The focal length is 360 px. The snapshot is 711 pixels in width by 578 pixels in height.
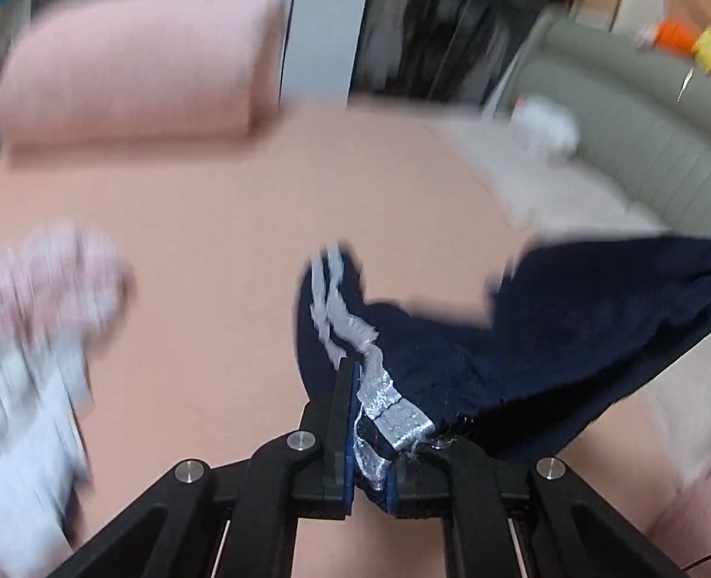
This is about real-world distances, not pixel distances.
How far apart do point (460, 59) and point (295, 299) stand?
6.815ft

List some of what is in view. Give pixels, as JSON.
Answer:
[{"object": "navy shorts", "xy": [563, 338]}]

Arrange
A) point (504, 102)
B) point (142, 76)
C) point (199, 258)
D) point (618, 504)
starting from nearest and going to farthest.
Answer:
point (618, 504) → point (199, 258) → point (142, 76) → point (504, 102)

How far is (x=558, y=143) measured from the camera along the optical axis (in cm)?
93.7

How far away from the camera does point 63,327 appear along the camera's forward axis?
0.324m

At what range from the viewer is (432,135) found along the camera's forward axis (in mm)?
979

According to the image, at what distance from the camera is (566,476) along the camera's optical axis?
0.208 ft

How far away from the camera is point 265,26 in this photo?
695mm

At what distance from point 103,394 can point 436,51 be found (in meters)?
2.240

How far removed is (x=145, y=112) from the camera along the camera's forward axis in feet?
2.131

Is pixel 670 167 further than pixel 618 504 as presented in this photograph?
Yes

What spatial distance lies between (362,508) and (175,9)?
0.957 m

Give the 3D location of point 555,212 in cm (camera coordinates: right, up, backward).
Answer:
(44.9, 17.0, -72.1)

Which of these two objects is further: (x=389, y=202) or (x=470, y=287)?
(x=389, y=202)

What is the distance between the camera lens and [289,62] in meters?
1.708

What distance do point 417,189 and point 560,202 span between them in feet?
1.169

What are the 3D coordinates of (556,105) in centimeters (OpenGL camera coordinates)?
(71.9, 65.5, -104.5)

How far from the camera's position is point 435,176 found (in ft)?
2.569
